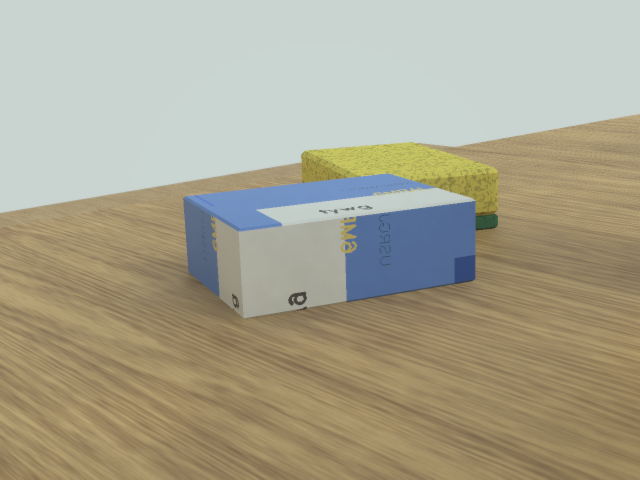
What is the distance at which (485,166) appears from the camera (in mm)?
399

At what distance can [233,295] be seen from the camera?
11.75 inches

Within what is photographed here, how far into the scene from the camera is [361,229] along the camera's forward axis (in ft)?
0.99

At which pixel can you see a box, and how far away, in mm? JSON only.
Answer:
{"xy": [328, 242], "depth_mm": 298}

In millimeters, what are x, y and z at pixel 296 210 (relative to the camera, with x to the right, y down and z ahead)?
(-8, -10, 309)

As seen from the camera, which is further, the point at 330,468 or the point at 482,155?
the point at 482,155

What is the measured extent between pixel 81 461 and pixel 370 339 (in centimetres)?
9.8

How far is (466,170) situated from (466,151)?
23.1cm

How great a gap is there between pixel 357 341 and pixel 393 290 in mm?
46

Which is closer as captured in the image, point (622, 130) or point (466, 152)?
point (466, 152)

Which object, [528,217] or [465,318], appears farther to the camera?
[528,217]

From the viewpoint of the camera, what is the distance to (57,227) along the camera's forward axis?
1.426ft

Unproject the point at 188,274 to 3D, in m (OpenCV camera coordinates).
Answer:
(-0.049, 0.013, 0.347)

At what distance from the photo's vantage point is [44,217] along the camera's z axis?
4668 millimetres

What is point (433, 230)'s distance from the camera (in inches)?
12.33

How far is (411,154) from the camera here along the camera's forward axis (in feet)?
1.44

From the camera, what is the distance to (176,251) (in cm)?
38.2

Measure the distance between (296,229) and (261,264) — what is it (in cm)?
1.6
